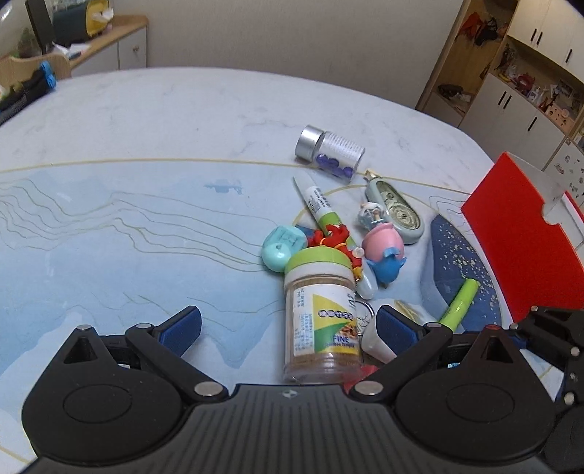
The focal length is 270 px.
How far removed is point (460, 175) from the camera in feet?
1.28

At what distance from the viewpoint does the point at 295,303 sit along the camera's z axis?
0.15 m

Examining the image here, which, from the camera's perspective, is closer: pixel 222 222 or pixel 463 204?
pixel 222 222

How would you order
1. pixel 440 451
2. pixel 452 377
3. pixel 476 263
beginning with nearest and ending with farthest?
1. pixel 440 451
2. pixel 452 377
3. pixel 476 263

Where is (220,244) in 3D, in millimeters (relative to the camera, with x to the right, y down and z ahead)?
(-53, 0, 208)

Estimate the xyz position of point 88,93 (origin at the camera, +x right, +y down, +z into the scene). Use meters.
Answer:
(-0.346, -0.259, 0.321)

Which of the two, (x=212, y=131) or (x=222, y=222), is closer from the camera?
(x=222, y=222)

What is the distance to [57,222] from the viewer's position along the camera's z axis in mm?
179

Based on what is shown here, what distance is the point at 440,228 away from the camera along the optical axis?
28.5cm

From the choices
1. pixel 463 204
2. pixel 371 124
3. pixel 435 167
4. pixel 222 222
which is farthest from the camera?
pixel 371 124

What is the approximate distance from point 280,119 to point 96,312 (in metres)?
0.32

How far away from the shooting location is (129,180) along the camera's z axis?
22.6cm

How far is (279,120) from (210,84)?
15.8cm

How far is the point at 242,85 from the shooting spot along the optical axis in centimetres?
39.9

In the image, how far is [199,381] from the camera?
6.4 centimetres

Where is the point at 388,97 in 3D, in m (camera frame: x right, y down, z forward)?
(0.479, -0.706, 1.129)

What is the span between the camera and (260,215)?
0.23 m

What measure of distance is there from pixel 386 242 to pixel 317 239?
0.176ft

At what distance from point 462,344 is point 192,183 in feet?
0.79

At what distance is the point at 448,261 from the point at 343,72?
1081 mm

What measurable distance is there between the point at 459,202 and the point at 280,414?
1.268 feet

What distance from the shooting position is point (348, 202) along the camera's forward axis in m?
0.27

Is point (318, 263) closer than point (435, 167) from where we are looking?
Yes
